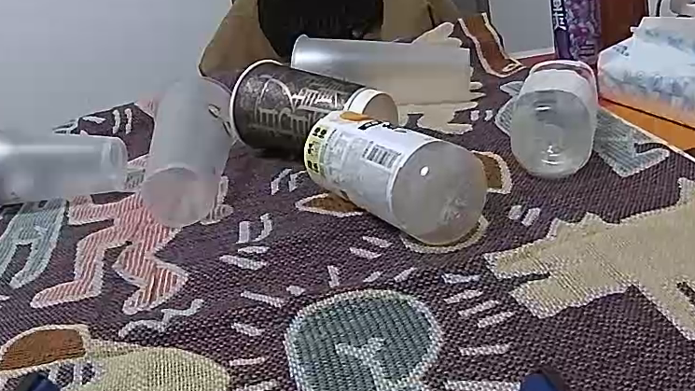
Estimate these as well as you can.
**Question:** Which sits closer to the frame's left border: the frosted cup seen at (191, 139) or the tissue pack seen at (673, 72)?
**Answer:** the frosted cup

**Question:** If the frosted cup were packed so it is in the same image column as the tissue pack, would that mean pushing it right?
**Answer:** yes

